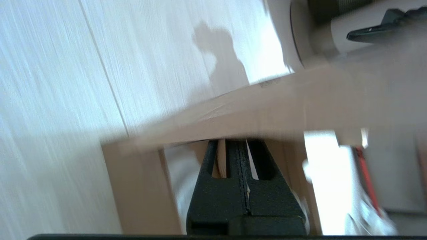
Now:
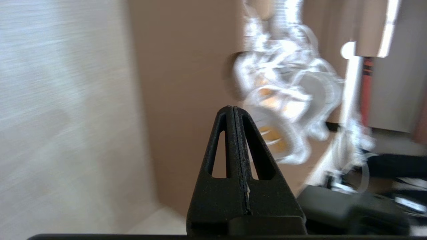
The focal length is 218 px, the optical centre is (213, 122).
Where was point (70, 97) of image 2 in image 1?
out of view
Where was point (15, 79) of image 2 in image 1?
out of view
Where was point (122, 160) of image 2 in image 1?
out of view
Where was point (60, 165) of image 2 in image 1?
out of view
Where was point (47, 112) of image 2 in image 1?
out of view
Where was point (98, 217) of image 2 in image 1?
out of view
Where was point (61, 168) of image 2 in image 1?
out of view
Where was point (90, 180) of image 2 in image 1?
out of view
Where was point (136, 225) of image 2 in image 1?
out of view
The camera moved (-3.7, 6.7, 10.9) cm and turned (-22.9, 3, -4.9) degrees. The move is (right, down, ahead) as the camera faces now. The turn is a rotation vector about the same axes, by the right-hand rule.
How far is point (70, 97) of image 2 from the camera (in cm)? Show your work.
Same point in image 1: out of view, so can't triangulate
Depth ≈ 19.7 cm
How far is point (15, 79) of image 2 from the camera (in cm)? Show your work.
Same point in image 1: out of view, so can't triangulate
Depth ≈ 16.7 cm
